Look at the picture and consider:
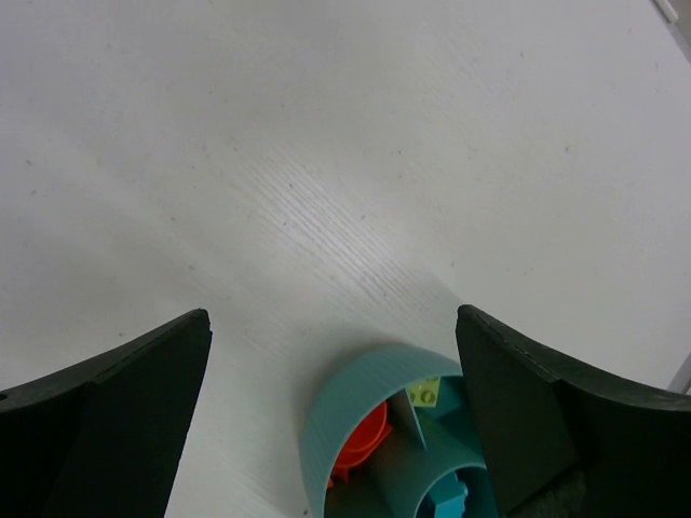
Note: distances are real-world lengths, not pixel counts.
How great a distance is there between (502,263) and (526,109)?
13.4cm

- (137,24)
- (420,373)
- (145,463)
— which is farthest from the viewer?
(137,24)

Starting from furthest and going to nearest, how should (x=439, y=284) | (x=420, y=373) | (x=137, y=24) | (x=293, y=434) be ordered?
1. (x=439, y=284)
2. (x=293, y=434)
3. (x=137, y=24)
4. (x=420, y=373)

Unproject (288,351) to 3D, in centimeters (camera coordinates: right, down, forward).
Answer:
(-4.4, 6.6, 31.8)

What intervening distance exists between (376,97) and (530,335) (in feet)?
0.805

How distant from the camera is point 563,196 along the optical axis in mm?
382

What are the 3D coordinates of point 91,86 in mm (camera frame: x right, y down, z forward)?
(-163, -112, 268)

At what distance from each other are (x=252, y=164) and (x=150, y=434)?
22.7 centimetres

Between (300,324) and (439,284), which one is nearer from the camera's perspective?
(300,324)

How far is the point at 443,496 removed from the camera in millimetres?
236

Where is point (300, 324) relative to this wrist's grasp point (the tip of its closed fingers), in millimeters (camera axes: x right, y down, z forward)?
(-30, 27, 170)

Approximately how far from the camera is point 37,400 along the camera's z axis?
2.83 inches

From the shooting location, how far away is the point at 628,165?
15.87 inches

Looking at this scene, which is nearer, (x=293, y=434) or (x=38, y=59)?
(x=38, y=59)

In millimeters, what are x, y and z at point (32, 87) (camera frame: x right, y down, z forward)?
(-194, -107, 259)

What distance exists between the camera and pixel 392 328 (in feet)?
1.120

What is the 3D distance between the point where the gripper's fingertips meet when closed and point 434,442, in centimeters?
14.9

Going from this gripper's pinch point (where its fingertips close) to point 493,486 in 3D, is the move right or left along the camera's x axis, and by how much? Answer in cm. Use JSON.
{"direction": "right", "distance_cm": 4.4}

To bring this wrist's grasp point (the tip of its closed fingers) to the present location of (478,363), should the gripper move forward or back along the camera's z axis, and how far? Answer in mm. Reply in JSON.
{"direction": "back", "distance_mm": 25}

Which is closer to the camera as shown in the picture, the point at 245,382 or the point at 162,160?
the point at 162,160

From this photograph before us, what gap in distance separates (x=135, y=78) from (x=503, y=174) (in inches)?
11.34

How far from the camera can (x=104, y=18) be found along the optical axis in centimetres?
26.8

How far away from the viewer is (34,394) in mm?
77

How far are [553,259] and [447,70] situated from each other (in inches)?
7.47

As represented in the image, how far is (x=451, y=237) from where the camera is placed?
35.1 cm

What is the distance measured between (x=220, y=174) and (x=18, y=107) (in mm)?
124

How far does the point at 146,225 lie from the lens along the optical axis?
28.3 cm
